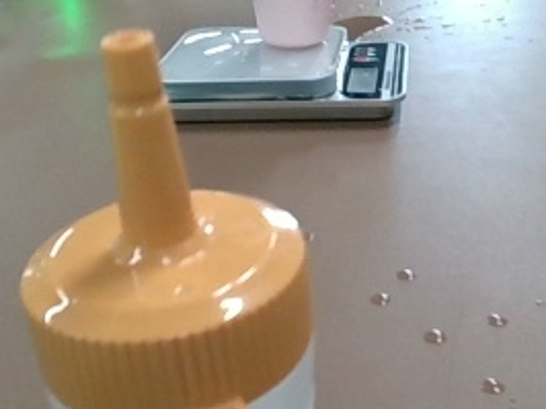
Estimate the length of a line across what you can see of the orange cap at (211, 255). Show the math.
Physical span ≈ 4.4 cm
Edge pixels: (89, 214), (309, 289)
Span in pixels = √((309 − 89)² + (289 − 214)²) = 232 px
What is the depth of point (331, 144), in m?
0.574
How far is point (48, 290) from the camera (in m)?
0.134
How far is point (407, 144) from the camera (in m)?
0.567
